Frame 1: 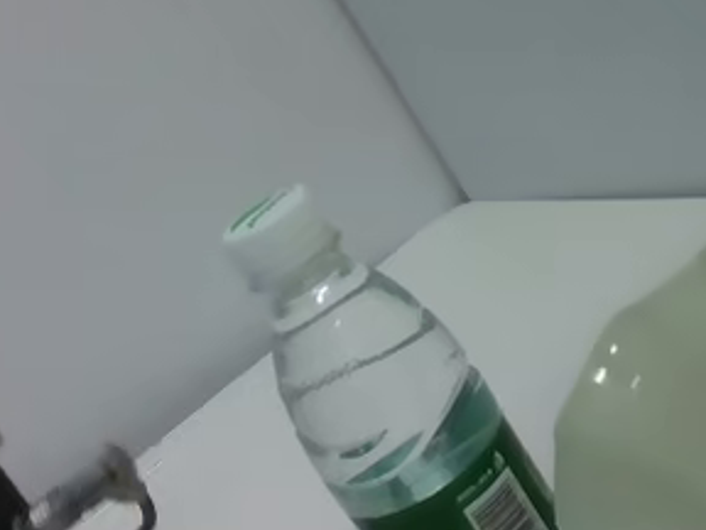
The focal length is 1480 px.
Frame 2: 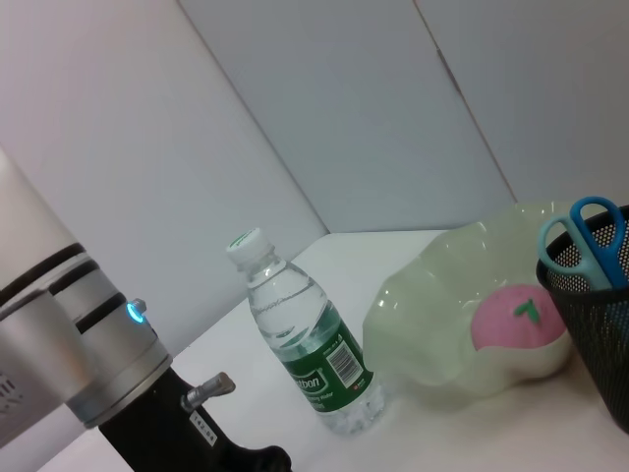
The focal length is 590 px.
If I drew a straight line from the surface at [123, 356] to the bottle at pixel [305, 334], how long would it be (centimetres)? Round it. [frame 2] 14
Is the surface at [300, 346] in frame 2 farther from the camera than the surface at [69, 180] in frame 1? No
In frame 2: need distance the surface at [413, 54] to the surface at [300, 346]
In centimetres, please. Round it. 32
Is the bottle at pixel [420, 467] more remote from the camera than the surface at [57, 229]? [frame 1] No
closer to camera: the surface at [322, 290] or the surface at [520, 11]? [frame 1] surface at [322, 290]
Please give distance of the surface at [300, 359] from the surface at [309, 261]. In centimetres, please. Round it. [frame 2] 47
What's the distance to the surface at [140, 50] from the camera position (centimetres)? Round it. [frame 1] 90
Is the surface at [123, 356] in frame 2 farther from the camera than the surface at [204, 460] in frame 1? No
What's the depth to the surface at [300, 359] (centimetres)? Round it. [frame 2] 45
